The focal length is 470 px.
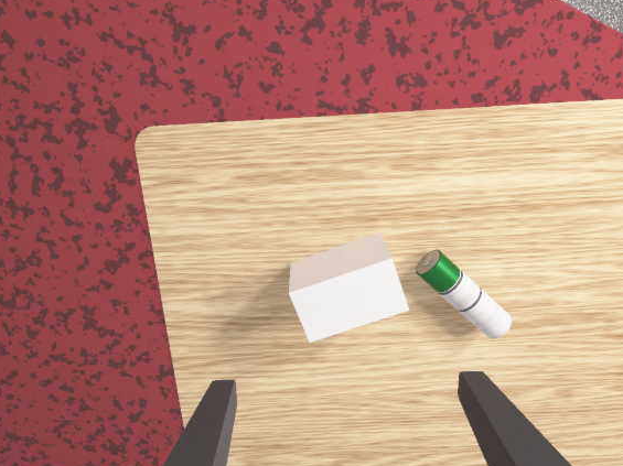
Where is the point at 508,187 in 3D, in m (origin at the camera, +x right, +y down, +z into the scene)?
(0.125, -0.029, 0.298)

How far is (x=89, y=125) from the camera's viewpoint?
28.2 centimetres

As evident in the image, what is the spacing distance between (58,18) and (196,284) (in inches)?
6.97

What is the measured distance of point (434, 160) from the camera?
0.292 m

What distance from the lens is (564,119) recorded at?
28.4 cm

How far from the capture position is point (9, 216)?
301 millimetres

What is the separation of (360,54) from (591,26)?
0.133 m

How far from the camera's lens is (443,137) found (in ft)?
0.941

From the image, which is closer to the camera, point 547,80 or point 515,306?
point 547,80

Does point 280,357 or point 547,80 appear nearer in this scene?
point 547,80

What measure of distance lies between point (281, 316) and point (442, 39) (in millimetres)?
203

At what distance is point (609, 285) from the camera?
1.060ft

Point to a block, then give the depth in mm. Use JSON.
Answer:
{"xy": [345, 288], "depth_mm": 272}

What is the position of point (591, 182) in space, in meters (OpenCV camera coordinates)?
(0.177, -0.032, 0.298)

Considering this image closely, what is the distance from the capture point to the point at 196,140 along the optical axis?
285 mm

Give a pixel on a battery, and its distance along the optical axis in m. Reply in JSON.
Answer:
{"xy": [463, 294], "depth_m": 0.300}

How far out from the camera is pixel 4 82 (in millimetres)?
273

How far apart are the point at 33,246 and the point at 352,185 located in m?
0.210
